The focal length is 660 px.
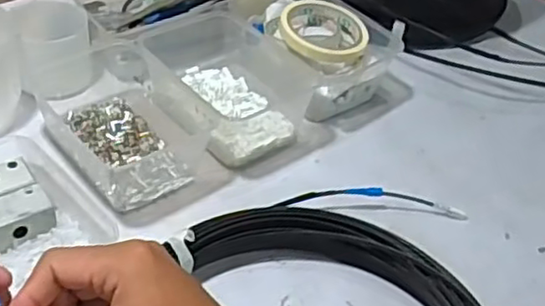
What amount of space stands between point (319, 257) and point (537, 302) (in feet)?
0.574

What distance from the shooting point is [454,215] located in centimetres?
60.2

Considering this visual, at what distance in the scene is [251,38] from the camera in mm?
748

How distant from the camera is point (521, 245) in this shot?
58.9 cm

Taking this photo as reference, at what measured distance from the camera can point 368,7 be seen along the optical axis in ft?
2.559

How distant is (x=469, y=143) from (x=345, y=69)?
14.5cm

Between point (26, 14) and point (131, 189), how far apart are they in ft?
0.854

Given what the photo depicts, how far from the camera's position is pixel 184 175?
0.614m

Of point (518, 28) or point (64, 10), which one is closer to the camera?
point (64, 10)

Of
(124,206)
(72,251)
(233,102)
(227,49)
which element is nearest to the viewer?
(72,251)

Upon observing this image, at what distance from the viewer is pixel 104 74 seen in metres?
0.732

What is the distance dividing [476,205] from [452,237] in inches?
1.85

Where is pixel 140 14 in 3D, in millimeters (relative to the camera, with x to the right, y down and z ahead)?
(-152, -159, 750)

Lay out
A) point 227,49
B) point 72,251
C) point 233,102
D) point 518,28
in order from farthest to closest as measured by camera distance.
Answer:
point 518,28 > point 227,49 > point 233,102 > point 72,251

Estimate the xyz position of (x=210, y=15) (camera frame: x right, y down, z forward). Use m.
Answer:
(-0.067, -0.147, 0.705)

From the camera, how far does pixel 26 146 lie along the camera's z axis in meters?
0.583

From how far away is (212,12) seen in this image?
2.329 feet

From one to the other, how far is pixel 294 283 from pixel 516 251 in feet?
0.643

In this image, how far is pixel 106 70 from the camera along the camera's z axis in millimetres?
738

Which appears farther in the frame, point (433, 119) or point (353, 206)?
point (433, 119)

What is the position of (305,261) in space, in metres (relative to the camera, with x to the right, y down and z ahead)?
(0.027, 0.089, 0.555)

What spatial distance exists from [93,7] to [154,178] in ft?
0.862

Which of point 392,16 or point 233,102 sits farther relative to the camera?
point 392,16
